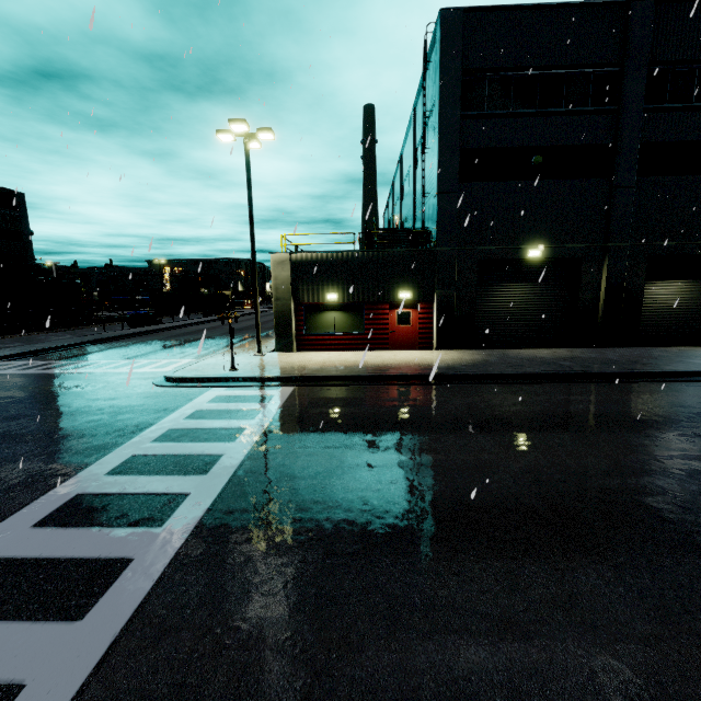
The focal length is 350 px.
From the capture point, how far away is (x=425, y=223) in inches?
808

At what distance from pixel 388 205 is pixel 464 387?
1604 inches

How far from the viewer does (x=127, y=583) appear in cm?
391

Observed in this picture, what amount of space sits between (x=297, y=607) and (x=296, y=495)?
6.67 ft

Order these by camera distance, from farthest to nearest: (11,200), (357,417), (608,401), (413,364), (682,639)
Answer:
(11,200)
(413,364)
(608,401)
(357,417)
(682,639)

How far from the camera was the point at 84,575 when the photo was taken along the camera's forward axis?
13.2 feet

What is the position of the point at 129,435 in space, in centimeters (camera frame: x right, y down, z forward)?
(-512, 197, 812)

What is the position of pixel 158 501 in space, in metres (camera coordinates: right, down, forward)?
(-3.00, 2.35, 5.48)

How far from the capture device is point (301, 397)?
10.9 meters

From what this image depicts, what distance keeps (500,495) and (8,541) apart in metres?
6.89

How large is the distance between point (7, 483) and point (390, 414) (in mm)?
7684

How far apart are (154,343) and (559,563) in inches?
1026

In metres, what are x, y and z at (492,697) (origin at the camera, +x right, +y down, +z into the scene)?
(1.11, 2.71, 2.74)

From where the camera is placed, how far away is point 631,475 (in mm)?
5934

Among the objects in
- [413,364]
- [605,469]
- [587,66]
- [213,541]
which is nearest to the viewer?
[213,541]

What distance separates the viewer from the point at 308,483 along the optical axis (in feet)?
19.4

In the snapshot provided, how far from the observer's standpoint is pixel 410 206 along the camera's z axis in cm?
2672

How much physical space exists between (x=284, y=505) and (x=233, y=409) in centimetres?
516

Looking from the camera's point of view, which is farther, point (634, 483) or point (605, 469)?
point (605, 469)

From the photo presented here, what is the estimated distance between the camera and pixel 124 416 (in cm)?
941

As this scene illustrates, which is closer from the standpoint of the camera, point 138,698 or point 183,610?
point 138,698

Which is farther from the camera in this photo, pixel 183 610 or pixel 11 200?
pixel 11 200

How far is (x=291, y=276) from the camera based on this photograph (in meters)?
17.3
